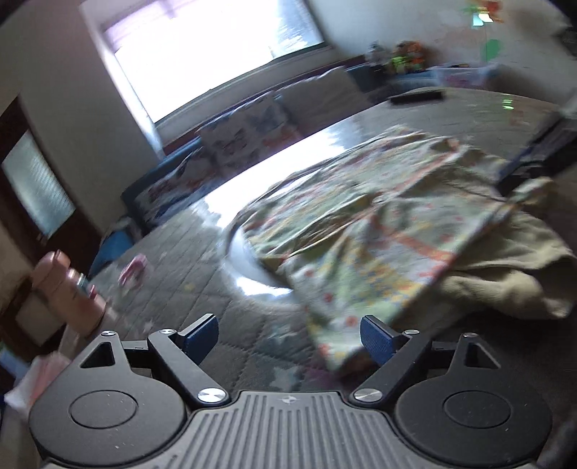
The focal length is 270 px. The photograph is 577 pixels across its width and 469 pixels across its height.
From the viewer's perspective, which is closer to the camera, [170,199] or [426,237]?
[426,237]

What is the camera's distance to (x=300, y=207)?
0.36 meters

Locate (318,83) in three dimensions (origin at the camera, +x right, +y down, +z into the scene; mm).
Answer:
(204, -1245, 1678)

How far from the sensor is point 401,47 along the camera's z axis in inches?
60.04

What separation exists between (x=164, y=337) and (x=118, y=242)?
1.58 meters

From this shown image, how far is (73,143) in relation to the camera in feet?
4.57

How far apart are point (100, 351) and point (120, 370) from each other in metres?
0.02

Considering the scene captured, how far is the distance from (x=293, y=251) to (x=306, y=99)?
179.9 cm

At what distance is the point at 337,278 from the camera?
218 millimetres

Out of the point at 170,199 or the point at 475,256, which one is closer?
the point at 475,256

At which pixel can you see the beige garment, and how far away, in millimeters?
(505,274), 141 millimeters

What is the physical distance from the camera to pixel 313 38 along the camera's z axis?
2284 mm

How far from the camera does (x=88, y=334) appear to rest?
35.8 cm

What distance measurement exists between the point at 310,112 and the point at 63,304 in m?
1.86

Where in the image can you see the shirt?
(361, 231)

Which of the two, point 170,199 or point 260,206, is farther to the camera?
point 170,199

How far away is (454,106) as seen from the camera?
1.486 feet

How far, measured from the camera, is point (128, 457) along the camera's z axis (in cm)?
3.3

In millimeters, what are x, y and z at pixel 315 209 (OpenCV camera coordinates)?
(32, -57, 344)
